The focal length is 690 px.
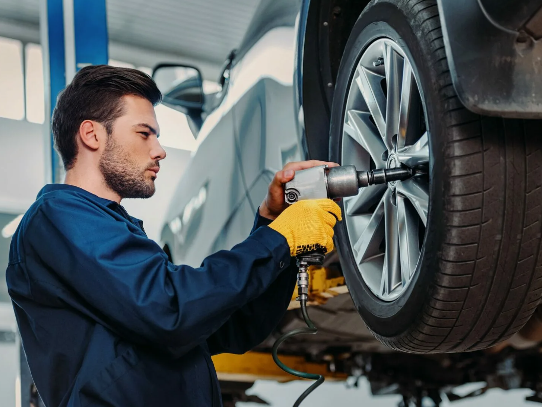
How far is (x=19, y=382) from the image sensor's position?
3.31m

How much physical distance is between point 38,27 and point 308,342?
7.05 metres

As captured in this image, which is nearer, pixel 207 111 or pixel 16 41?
pixel 207 111

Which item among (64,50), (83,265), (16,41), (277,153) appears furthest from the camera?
(16,41)

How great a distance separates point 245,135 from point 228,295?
42.4 inches

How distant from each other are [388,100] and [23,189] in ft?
26.2

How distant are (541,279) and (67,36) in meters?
3.12

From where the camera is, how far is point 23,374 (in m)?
3.26

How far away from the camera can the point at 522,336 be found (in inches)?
106

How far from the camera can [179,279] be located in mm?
1362

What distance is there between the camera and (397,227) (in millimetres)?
1584

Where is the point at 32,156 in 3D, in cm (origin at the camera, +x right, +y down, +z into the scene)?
(-310, -61, 892)

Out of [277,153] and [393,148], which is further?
[277,153]

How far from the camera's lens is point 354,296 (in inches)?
69.1

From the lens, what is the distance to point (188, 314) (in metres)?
1.33

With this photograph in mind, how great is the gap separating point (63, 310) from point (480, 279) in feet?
2.85

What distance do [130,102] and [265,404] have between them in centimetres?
244

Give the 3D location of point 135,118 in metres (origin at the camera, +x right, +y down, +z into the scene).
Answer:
(-0.33, -0.21, 1.67)

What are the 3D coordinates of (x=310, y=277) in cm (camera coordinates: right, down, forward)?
(14, 27, 246)

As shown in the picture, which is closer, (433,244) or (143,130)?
(433,244)

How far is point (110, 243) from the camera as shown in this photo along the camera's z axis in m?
1.38

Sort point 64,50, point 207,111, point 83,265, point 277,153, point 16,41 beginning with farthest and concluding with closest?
point 16,41, point 64,50, point 207,111, point 277,153, point 83,265

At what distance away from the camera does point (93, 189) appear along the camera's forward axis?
5.36 feet
